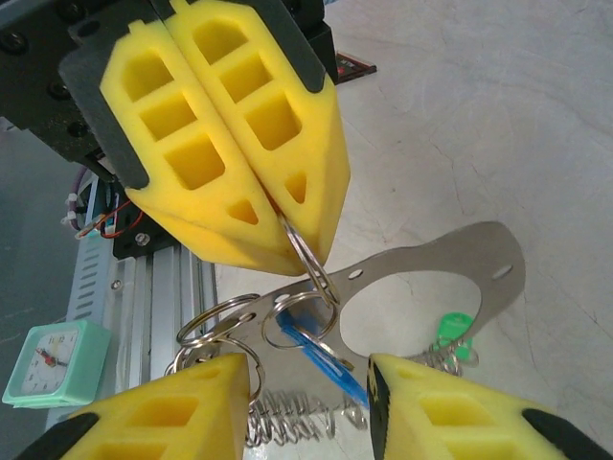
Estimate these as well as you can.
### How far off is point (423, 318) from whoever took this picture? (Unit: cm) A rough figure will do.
27 centimeters

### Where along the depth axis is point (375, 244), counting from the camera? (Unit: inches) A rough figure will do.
12 inches

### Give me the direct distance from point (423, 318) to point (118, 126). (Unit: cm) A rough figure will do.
24 centimeters

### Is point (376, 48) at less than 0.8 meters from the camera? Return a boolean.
True

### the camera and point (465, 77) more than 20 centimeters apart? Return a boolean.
True

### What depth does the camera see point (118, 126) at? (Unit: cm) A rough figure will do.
8 centimeters

